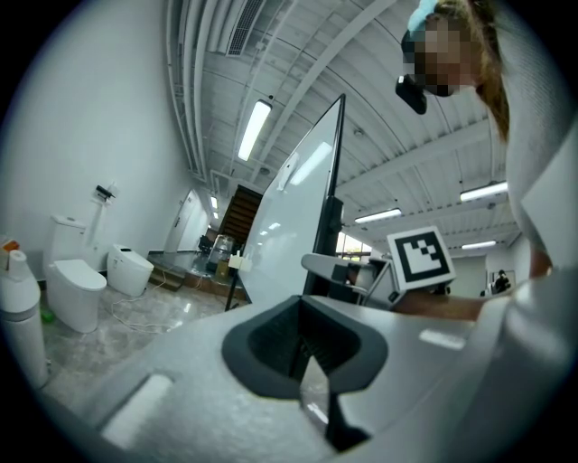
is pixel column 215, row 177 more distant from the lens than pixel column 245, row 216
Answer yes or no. no
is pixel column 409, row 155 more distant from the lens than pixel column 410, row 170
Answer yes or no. no
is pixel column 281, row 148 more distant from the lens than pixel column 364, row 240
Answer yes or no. no
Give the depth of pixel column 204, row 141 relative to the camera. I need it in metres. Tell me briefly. Approximately 1.98 meters.
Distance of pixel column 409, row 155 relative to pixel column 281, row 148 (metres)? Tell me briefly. Close to 1.90 meters.
